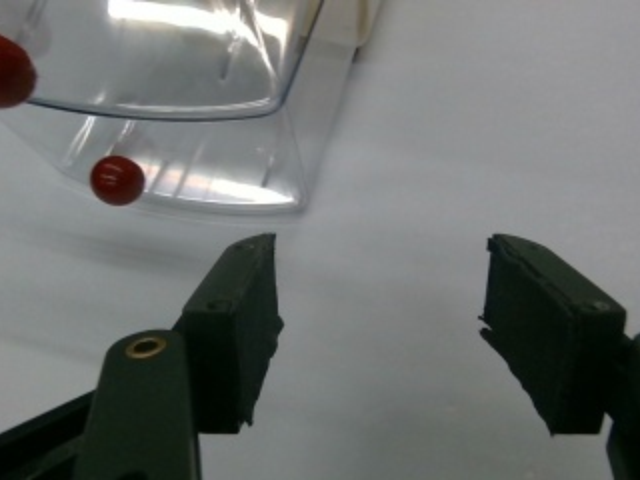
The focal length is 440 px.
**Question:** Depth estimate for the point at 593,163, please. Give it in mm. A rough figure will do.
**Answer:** 186 millimetres.

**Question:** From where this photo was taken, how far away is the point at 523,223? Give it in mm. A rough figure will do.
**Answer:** 170 millimetres.

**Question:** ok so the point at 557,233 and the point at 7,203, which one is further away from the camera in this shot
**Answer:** The point at 7,203.

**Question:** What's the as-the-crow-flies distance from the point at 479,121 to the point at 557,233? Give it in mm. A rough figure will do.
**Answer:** 72 millimetres.

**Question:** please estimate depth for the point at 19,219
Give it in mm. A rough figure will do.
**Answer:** 192 millimetres.

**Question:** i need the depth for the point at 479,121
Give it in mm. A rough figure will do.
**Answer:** 209 millimetres.

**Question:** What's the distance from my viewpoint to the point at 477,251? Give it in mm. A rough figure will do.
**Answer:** 164 millimetres.

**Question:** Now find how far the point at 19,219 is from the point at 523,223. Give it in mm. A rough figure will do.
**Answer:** 210 millimetres.

